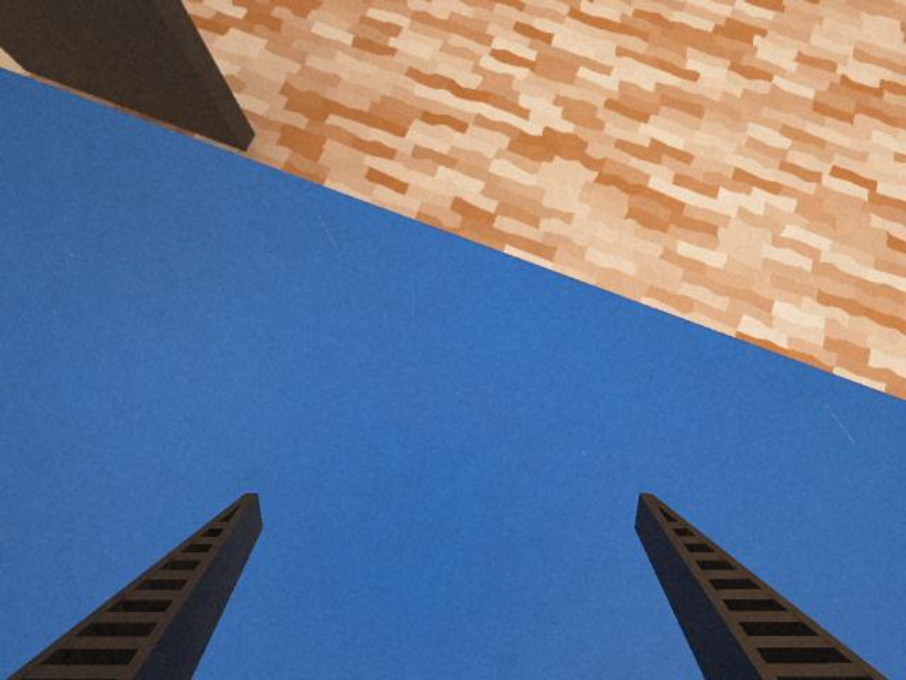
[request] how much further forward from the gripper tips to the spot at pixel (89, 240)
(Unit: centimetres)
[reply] 12.6
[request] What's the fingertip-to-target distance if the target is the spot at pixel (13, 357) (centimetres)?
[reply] 22.2
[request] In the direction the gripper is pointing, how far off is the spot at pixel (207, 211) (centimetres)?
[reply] 13.6
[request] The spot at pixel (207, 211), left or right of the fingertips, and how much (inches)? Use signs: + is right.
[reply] -4.8
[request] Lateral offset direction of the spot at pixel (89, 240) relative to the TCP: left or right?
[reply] left
